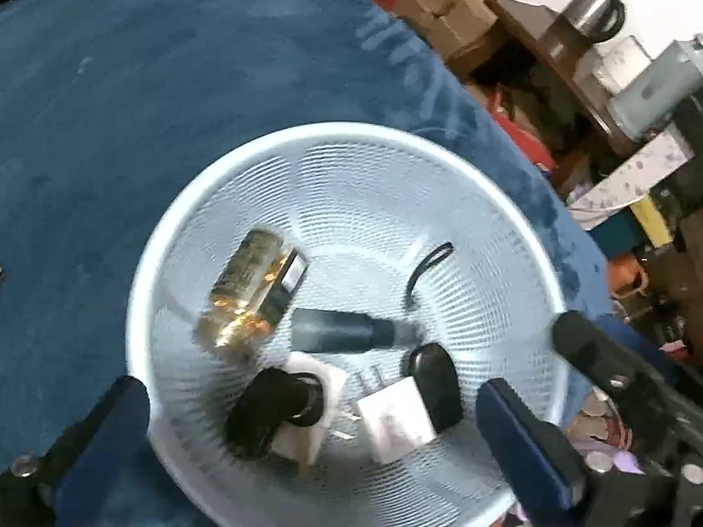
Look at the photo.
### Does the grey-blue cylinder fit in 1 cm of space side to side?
no

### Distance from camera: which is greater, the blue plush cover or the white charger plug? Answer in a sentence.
The blue plush cover lies farther out.

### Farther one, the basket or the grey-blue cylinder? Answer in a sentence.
The grey-blue cylinder is more distant.

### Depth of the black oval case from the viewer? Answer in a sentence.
It's about 25.1 cm away.

